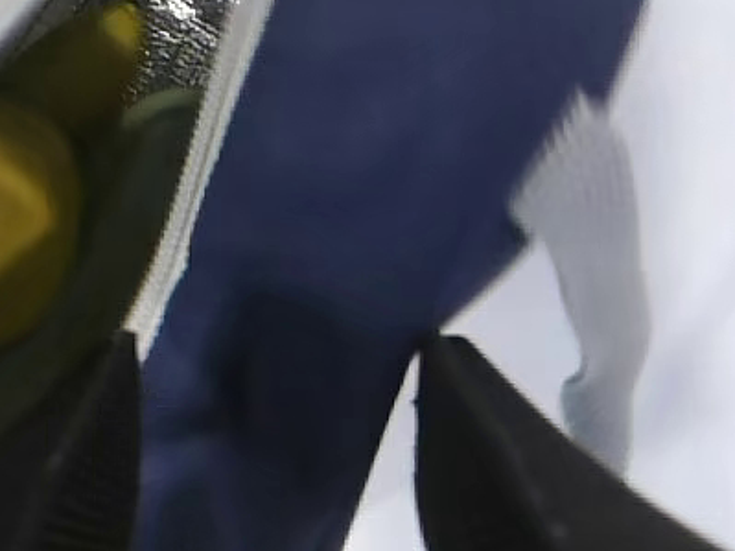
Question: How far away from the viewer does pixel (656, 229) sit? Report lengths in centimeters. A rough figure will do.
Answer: 35

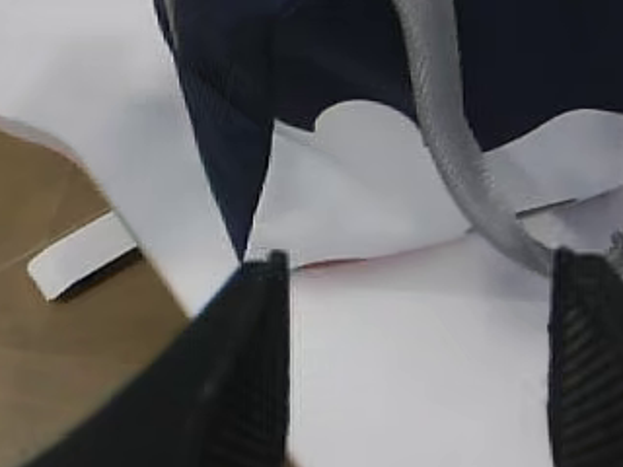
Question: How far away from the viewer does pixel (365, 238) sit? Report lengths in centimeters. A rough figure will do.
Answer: 41

